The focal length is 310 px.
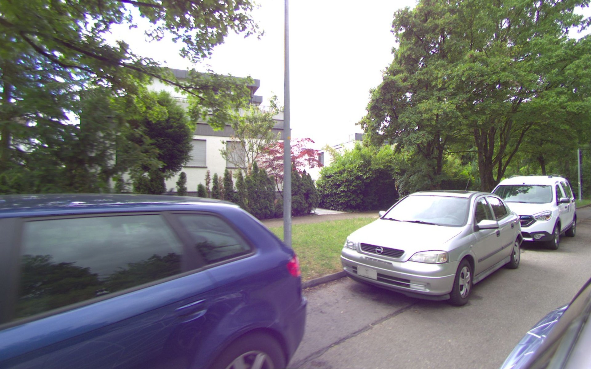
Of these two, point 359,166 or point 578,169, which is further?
point 578,169

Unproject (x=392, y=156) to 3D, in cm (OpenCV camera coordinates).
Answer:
(615, -147, 1864)

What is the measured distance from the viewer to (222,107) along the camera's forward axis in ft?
21.1

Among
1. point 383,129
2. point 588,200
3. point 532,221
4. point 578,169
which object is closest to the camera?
point 532,221

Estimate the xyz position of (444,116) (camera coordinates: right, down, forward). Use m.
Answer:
(5.83, -2.39, 11.67)

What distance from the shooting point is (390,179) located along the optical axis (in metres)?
17.9

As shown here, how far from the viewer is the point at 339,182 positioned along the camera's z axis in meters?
16.3

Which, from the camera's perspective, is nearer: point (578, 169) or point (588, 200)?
point (588, 200)

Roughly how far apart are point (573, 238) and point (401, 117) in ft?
20.3

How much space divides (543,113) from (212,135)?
15841 mm

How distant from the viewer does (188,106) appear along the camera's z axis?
24.5ft

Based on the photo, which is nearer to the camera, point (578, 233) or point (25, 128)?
point (25, 128)

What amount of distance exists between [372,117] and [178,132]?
9.20 metres

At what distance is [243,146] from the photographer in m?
15.2

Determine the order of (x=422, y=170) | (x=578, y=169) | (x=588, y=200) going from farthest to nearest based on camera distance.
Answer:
(x=578, y=169) > (x=588, y=200) > (x=422, y=170)

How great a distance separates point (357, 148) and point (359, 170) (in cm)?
121

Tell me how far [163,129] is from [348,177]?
9308mm

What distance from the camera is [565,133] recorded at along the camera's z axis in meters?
17.6

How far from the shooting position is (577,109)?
1165cm

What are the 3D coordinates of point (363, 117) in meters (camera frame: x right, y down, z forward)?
(3.35, -2.81, 14.12)

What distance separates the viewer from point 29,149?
3512 mm

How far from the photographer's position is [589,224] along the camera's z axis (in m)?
11.4

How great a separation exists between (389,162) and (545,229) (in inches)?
405
